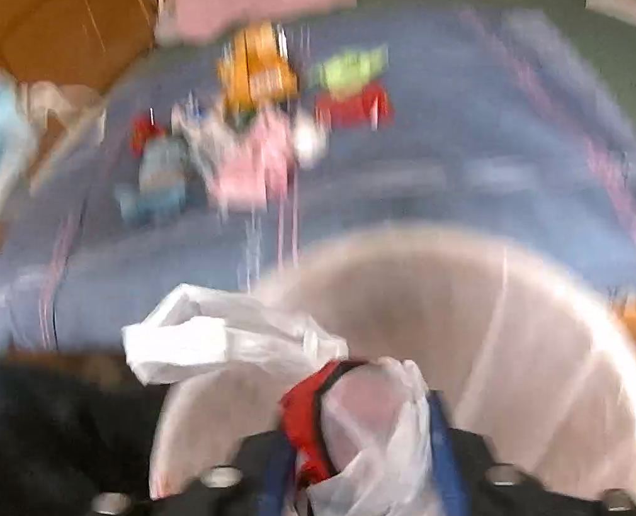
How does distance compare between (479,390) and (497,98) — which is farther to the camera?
(497,98)

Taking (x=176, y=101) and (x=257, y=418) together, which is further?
(x=176, y=101)

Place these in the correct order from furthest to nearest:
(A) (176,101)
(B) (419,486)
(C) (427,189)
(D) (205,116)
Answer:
1. (A) (176,101)
2. (D) (205,116)
3. (C) (427,189)
4. (B) (419,486)

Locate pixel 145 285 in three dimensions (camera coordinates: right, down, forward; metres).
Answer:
(-0.187, 0.025, 0.388)

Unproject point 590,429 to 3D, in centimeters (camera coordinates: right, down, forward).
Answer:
(14.6, 9.0, 15.6)

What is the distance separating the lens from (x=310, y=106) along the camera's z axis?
52.3 cm

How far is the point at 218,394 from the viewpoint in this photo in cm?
25.2

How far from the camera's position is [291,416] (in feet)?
0.338

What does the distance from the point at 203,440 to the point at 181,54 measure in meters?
1.019

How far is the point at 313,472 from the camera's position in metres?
0.093

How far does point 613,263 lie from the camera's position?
0.878ft

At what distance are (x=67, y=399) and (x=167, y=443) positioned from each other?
0.465 ft

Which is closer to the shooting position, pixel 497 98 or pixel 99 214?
pixel 497 98

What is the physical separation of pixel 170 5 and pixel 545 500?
57.53 inches

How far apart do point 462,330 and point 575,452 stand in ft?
0.373

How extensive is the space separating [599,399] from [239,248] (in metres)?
0.327

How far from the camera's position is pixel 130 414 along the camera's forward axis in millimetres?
329

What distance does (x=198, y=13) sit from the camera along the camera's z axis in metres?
0.895

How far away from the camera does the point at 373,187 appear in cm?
38.1

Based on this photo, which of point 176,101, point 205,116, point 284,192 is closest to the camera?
point 284,192

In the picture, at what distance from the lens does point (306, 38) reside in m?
0.732

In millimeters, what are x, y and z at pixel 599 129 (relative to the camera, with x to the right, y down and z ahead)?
(337, -174, 369)

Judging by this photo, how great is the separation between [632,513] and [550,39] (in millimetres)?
779
